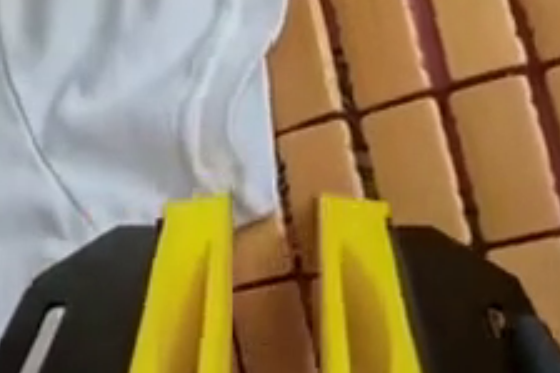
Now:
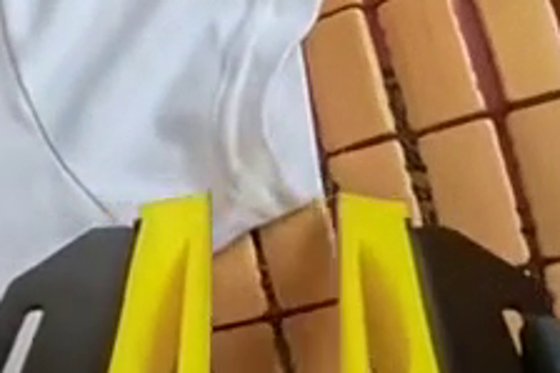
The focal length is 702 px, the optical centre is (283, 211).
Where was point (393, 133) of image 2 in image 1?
[340, 112]
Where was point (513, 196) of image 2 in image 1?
[455, 177]
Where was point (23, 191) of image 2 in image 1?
[8, 178]
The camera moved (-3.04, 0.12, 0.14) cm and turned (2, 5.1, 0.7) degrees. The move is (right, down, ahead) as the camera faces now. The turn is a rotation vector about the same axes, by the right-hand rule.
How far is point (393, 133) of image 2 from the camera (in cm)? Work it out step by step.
In image 1: (340, 112)
Lens distortion: small
Corrected for the turn = (340, 112) rotated by (-2, -5.1, -0.7) degrees = (276, 137)
Parallax in x = 276 − 393 = -117 px
Pixels from centre = 276 − 283 = -7 px
Depth = (focal length × move right − pixels from centre × move ahead) / parallax = (702 × (-3.04) − (-7) × 0.14) / (-117) = (-2134.08 − (-0.98)) / (-117) = -2133.1 / (-117) = 18.2 cm
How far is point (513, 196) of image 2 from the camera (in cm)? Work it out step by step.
In image 1: (455, 177)
Lens distortion: too large to triangulate
Depth by eye ≈ 16.8 cm
